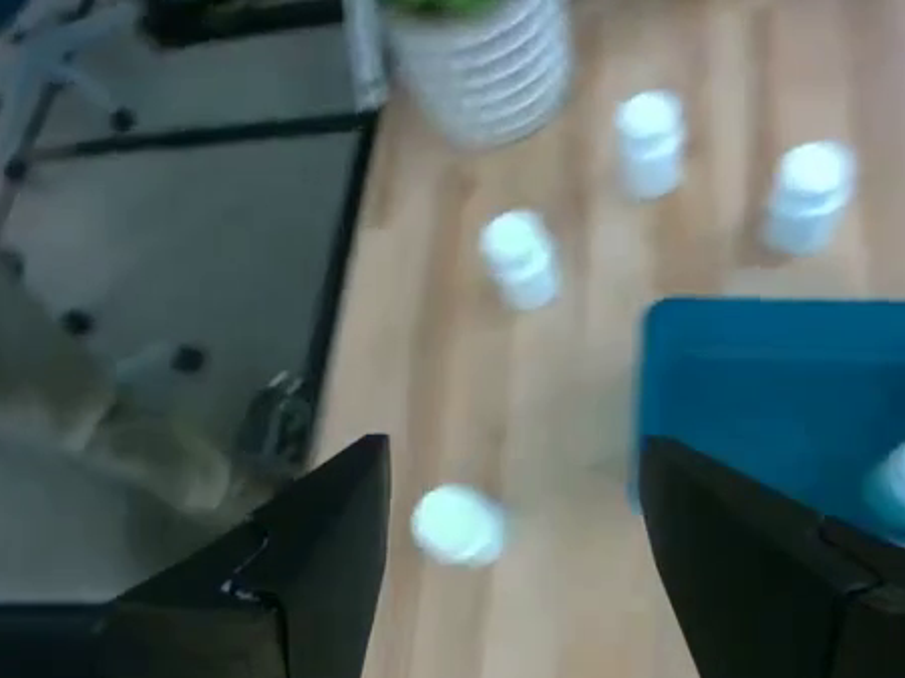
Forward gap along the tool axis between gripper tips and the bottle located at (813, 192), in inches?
11.5 inches in the pointing direction.
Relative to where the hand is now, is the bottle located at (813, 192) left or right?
From what I can see, right.
